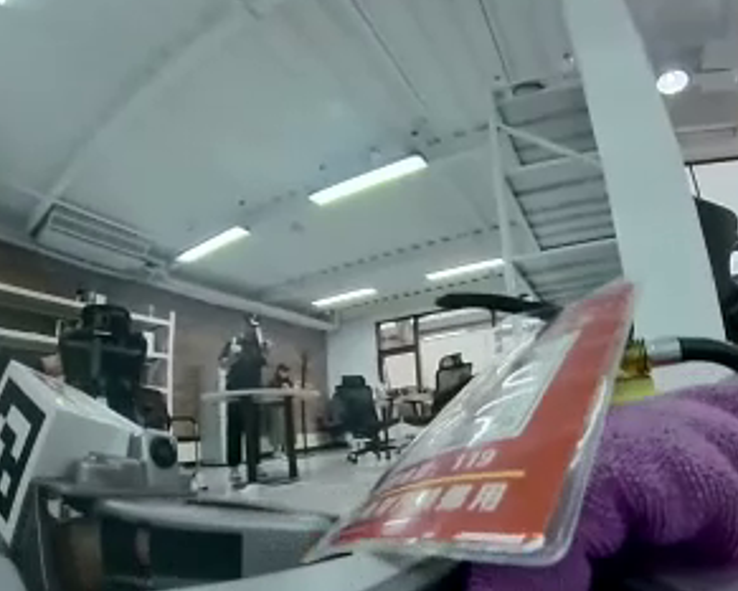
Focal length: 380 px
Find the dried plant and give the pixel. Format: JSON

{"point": null}

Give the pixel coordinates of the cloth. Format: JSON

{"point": [680, 485]}

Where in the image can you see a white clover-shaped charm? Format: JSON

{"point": null}

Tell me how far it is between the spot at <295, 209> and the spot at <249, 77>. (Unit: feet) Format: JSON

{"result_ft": 5.7}

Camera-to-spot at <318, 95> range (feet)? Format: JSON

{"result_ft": 10.4}

